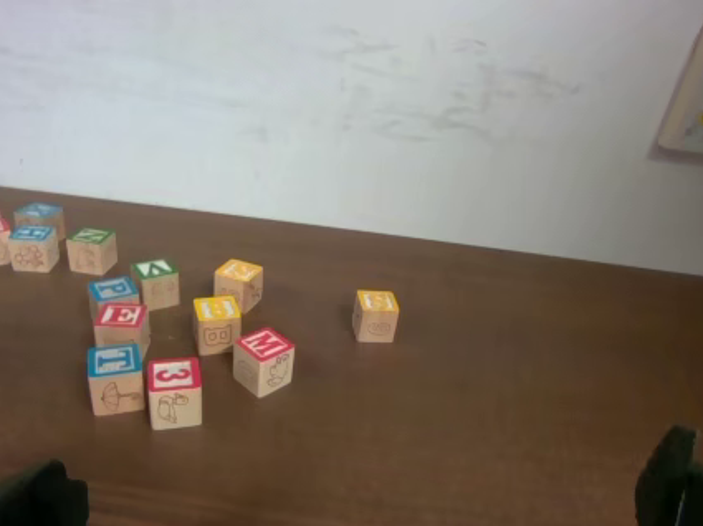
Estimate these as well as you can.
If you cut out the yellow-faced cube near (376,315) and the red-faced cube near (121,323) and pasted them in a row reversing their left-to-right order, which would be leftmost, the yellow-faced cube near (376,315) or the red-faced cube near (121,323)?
the yellow-faced cube
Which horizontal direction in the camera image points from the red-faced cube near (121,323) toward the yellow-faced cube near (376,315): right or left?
right
